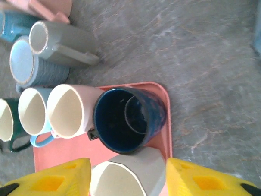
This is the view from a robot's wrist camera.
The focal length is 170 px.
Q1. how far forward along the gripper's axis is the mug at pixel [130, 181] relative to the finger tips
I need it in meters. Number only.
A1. 0.085

